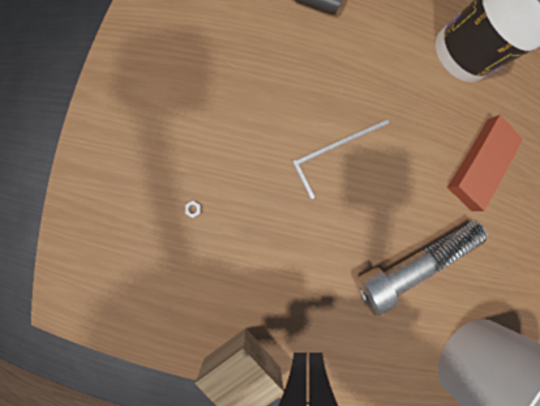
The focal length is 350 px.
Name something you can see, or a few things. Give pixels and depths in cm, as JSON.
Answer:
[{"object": "hex key", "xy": [330, 148], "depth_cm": 23.5}, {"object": "nut", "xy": [189, 205], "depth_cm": 23.0}, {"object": "bolt", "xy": [418, 268], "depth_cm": 21.3}, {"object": "mug", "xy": [511, 385], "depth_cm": 15.1}, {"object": "block", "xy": [240, 377], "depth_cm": 19.2}]

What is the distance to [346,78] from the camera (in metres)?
0.241

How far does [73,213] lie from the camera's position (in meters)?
0.231

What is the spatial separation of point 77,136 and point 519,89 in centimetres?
37.3

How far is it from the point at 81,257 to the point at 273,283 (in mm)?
144

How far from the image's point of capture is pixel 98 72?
0.772 ft

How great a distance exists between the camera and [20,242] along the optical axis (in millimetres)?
231

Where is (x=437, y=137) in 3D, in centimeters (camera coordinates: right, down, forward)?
(12.7, -5.2, 24.1)

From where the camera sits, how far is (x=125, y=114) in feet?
0.771

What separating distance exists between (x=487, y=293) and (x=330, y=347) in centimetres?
13.9

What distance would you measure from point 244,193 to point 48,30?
0.756 feet

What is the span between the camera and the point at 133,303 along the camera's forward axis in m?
0.231

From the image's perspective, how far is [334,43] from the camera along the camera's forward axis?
0.241m

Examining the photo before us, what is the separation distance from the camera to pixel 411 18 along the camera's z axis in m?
0.244

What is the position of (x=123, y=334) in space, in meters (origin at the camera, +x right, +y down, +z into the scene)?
(-0.111, 0.095, 0.230)
